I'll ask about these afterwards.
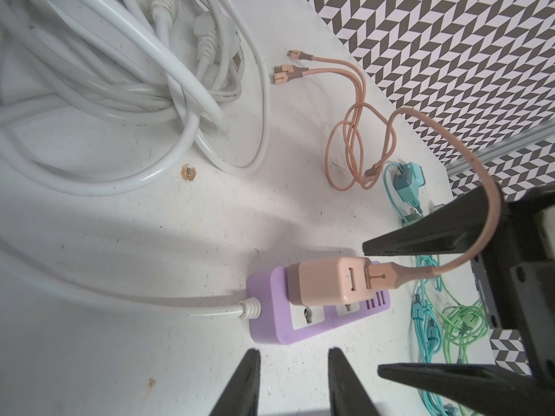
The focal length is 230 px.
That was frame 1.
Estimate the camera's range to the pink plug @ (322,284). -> 13.6 centimeters
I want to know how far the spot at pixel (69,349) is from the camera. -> 10.8 centimeters
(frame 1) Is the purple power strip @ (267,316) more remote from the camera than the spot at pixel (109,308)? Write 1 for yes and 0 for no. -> 1
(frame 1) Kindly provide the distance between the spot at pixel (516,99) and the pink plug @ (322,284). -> 77.6 centimeters
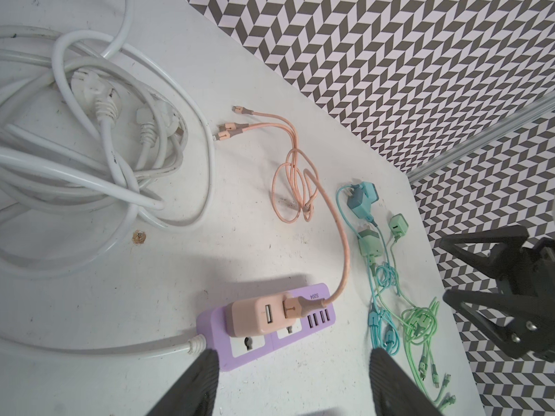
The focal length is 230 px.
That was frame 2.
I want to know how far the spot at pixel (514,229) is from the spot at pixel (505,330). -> 10.3 centimeters
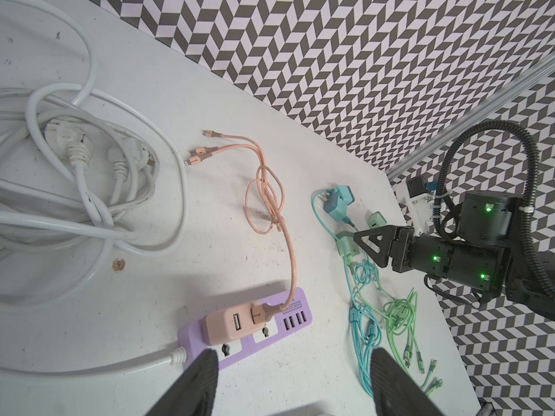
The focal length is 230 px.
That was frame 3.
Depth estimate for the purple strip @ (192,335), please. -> 21.3 centimeters
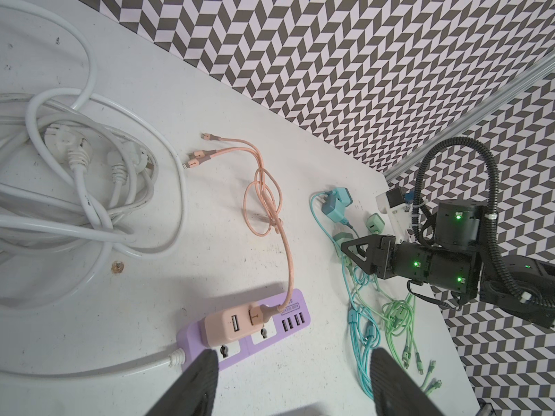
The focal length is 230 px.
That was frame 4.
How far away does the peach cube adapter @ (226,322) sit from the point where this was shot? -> 19.4 centimeters
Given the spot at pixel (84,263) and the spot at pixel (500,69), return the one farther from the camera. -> the spot at pixel (500,69)
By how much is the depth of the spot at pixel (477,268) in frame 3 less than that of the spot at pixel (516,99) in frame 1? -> 28.8 centimeters
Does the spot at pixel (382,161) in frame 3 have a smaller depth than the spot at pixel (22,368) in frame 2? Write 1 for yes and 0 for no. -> 0
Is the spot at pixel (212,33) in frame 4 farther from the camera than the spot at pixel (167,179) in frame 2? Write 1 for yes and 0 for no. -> 1
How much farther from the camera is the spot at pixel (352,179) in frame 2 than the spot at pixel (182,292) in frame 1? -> 39.4 centimeters
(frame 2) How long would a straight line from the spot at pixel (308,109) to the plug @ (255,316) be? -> 47.1 centimeters
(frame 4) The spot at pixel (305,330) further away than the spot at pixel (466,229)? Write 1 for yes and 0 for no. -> 1
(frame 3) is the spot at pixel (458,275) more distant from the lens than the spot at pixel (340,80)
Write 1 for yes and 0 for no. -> 0
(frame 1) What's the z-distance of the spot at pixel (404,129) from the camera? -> 57.6 centimeters
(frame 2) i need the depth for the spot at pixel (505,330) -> 20.4 centimeters
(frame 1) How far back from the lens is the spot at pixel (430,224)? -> 12.9 centimeters
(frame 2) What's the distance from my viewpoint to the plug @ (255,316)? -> 16.8 centimeters
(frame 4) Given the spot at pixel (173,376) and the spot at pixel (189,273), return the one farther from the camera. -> the spot at pixel (189,273)
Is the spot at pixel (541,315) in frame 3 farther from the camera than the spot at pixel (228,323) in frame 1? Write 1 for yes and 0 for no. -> 1
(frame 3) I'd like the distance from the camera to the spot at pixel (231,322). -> 19.3 centimeters
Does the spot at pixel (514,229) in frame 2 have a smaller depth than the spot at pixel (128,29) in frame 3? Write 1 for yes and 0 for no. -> 1
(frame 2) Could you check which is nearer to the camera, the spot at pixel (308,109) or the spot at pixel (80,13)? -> the spot at pixel (80,13)
